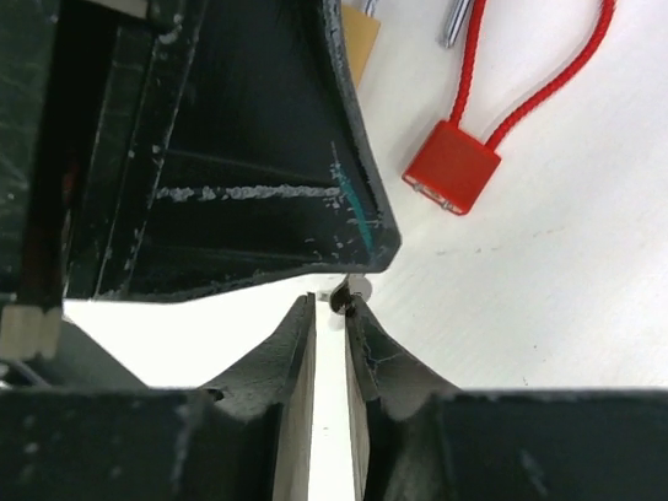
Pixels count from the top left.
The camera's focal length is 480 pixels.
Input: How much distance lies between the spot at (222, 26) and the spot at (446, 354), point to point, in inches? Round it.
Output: 8 inches
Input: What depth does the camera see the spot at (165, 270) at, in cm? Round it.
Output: 9 centimetres
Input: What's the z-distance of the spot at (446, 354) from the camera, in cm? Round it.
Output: 24 centimetres
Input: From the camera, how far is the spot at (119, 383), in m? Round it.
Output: 0.24 metres
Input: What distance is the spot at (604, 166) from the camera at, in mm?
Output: 232 millimetres
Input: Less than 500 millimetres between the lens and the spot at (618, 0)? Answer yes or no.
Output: yes
